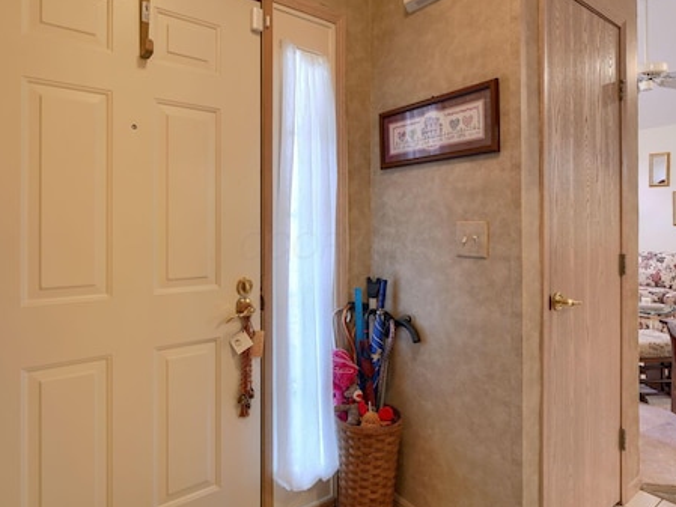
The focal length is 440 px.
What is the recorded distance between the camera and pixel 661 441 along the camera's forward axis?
8.55 ft

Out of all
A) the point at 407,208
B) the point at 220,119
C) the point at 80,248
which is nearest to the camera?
the point at 80,248

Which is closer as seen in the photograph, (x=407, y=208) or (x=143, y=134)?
(x=143, y=134)

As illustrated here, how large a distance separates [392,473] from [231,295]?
948 mm

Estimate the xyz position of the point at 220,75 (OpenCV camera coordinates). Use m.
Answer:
(-0.43, -0.65, 1.57)

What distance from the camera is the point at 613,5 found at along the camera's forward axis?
6.15 feet

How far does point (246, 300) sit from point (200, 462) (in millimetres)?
599

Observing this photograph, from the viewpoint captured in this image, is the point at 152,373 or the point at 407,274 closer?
the point at 152,373

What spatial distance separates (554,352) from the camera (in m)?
1.62

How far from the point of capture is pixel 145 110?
4.65ft

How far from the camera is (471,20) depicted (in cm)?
158

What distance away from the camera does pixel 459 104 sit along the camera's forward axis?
1608 mm

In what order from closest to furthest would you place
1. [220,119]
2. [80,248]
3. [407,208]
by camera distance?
[80,248], [220,119], [407,208]

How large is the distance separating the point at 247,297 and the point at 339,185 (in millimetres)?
628

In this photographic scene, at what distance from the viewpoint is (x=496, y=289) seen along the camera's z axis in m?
1.54

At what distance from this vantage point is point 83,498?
1.36 meters

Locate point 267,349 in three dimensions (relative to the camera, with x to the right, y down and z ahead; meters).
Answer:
(-0.28, 0.38, 1.72)

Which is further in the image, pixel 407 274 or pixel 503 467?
pixel 407 274

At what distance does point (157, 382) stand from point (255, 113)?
104cm

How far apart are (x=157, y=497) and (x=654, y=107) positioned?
6.21 meters

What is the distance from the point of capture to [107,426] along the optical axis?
1396 millimetres

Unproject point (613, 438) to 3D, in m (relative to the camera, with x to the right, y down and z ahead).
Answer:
(1.21, 0.81, 1.95)

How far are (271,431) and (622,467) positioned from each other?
5.18 ft
